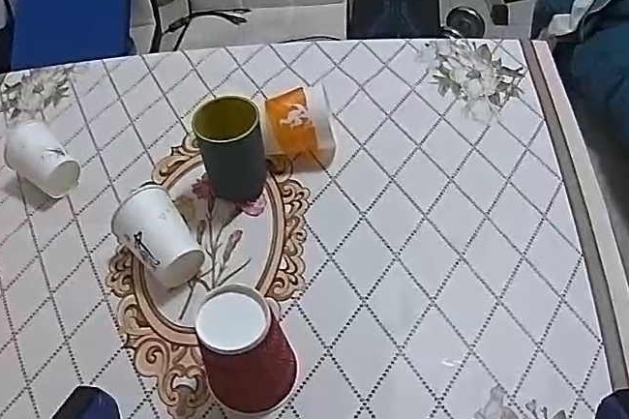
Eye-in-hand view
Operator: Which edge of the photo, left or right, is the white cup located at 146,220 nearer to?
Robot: Left.
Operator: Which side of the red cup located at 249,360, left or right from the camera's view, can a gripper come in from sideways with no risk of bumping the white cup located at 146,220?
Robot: Right.
